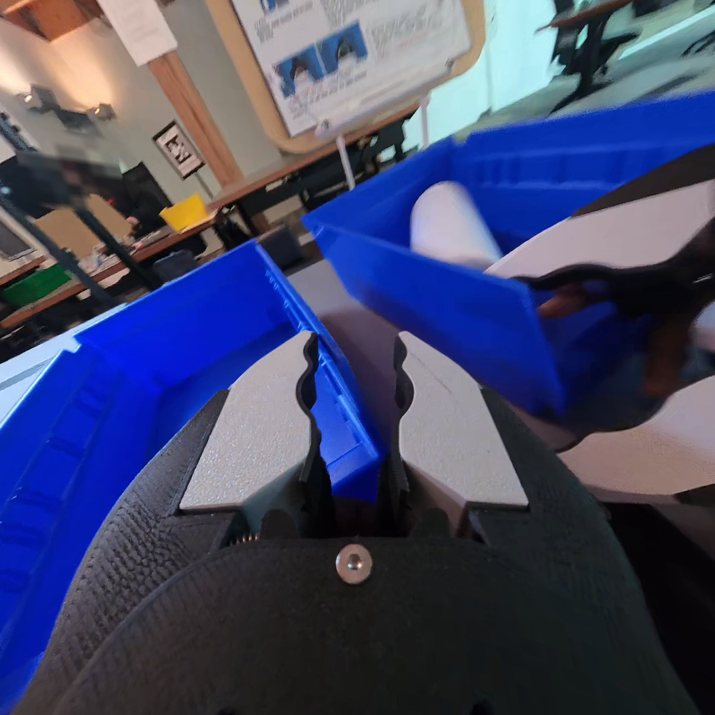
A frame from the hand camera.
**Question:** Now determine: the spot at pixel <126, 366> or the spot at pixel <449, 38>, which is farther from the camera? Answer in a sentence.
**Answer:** Comparing the spot at pixel <126, 366> with the spot at pixel <449, 38>, the object at greater depth is the spot at pixel <449, 38>.

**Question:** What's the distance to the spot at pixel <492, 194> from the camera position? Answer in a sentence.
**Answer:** The camera is separated from the spot at pixel <492, 194> by 320 millimeters.

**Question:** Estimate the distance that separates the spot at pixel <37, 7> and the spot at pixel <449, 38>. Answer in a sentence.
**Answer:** The distance of the spot at pixel <37, 7> from the spot at pixel <449, 38> is about 6976 millimeters.

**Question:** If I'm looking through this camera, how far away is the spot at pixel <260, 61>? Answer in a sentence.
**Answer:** In this image, the depth of the spot at pixel <260, 61> is roughly 389 millimeters.

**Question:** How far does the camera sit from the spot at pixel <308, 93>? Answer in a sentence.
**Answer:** The spot at pixel <308, 93> sits 408 millimeters from the camera.

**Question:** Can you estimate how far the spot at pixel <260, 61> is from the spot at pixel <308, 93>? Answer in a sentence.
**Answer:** The Euclidean distance from the spot at pixel <308, 93> to the spot at pixel <260, 61> measures 67 millimeters.

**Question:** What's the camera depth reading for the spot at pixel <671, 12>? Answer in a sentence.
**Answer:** The distance from the camera to the spot at pixel <671, 12> is 3731 millimeters.

